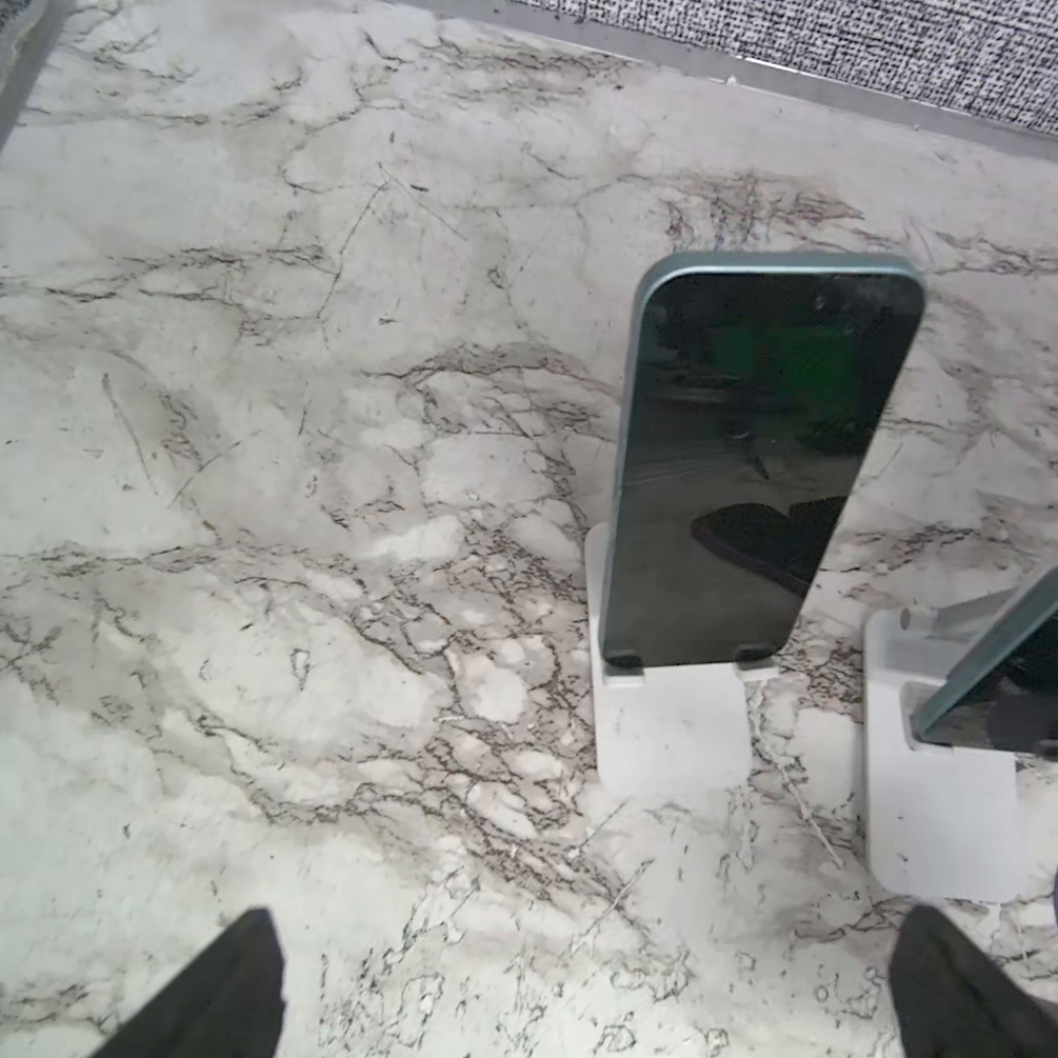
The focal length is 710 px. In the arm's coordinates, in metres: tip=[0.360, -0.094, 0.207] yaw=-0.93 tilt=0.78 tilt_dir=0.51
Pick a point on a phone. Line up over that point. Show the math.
Phone: at (760, 468)
Going straight down, the gripper lands at: (519, 831)
Error right in the image: about 0.061 m
Error up in the image: about 0.097 m
Image right, in the arm's axes = (cos(yaw), sin(yaw)) = (cos(-0.93), sin(-0.93)) = (0.598, -0.802)
Image up, in the arm's axes = (-sin(yaw), cos(yaw)) = (0.802, 0.598)
Move = error right * image right + error up * image up = 0.061 * (0.598, -0.802) + 0.097 * (0.802, 0.598) = (0.114, 0.009) m
Goal = tip + move = (0.360, -0.094) + (0.114, 0.009) = (0.474, -0.085) m
Distance to move = sqrt(0.114^2 + 0.009^2) = 0.114 m
Lined up to begin with (within 0.02 m)? 0.114 >= 0.02, so no
